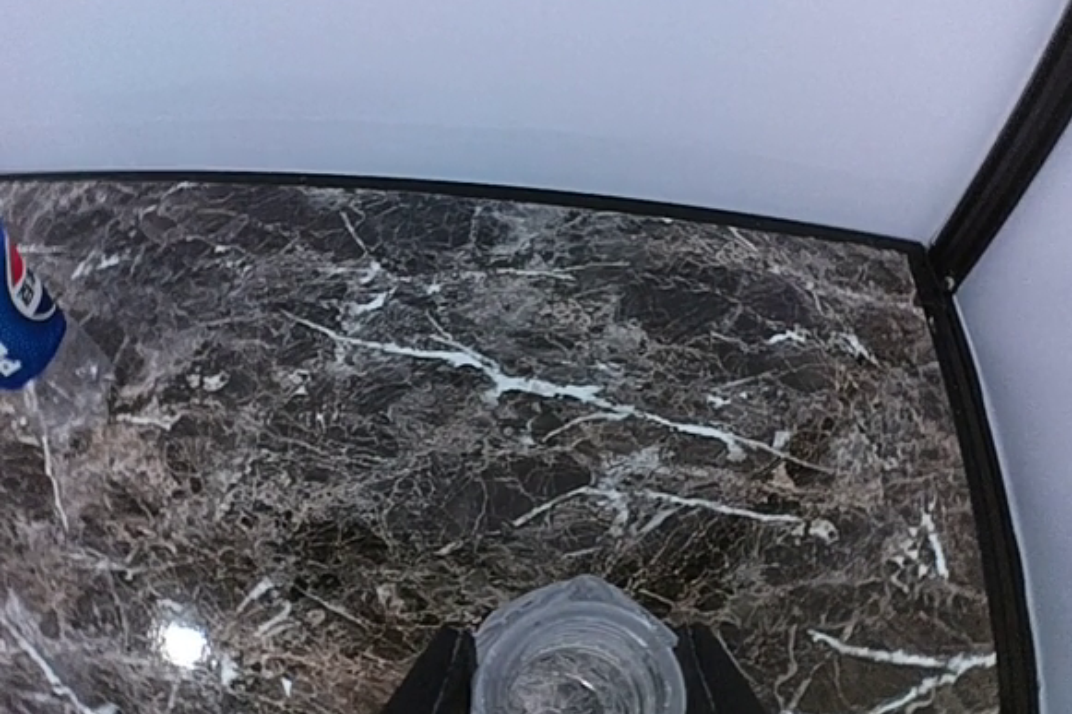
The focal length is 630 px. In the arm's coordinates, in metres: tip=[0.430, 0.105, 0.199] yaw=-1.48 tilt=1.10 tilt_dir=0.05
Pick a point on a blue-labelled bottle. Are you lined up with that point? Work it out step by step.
Blue-labelled bottle: pixel (59, 371)
Where the gripper would land if lowered vertically: (542, 712)
Error right in the picture ≈ -0.266 m
Error up in the picture ≈ 0.128 m
Picture right, in the arm's axes = (cos(yaw), sin(yaw)) = (cos(-1.48), sin(-1.48)) = (0.091, -0.996)
Picture up, in the arm's axes = (-sin(yaw), cos(yaw)) = (0.996, 0.091)
Move = error right · picture right + error up · picture up = -0.266 · (0.091, -0.996) + 0.128 · (0.996, 0.091) = (0.103, 0.277) m
New position = tip + move = (0.430, 0.105) + (0.103, 0.277) = (0.533, 0.382) m
Distance to move = √(0.103² + 0.277²) = 0.296 m
Lined up (within 0.02 m)? 0.296 ≥ 0.02, so no
